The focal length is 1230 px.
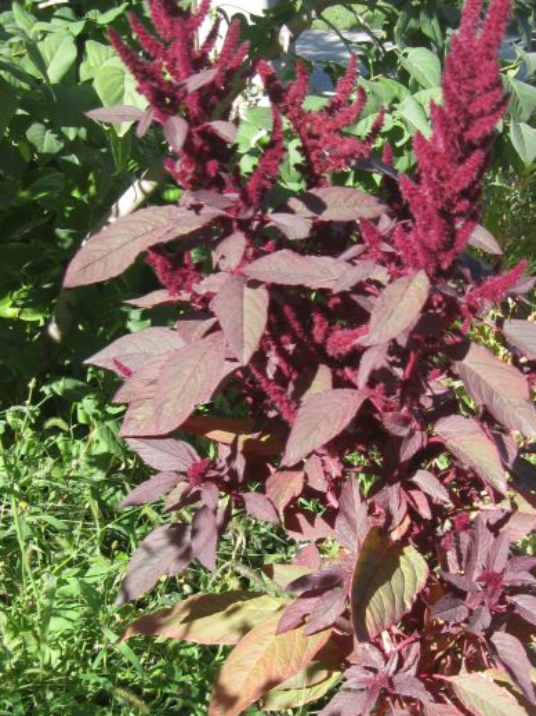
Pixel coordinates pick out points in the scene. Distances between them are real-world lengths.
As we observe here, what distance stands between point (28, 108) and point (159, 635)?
1.26 m

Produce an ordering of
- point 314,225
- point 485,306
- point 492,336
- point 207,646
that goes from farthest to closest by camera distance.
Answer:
point 492,336 → point 207,646 → point 314,225 → point 485,306

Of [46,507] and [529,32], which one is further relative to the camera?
[529,32]

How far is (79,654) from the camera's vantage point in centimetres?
253

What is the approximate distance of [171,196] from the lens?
2986 millimetres

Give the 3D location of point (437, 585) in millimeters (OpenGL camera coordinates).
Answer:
(267, -358, -1909)

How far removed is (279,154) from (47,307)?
1.80 metres

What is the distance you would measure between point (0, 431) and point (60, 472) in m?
0.23

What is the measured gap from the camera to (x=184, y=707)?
2499 millimetres

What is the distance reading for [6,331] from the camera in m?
3.30

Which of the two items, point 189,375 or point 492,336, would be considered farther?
point 492,336

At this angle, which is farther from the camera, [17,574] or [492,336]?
[492,336]

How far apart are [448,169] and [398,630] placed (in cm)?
78

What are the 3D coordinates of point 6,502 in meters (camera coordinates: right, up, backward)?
(-0.62, -0.34, -2.93)

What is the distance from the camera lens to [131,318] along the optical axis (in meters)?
3.35

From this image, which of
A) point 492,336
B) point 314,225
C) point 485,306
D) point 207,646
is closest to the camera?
point 485,306

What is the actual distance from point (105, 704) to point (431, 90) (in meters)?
1.52

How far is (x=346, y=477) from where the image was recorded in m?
1.88

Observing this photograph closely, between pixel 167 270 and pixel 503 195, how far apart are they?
302 cm

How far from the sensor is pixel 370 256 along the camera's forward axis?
1.69 meters

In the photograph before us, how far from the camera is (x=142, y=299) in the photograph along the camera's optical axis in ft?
6.21

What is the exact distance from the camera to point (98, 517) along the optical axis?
2.87 meters

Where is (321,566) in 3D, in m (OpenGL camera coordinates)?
(0.08, -0.33, -1.94)
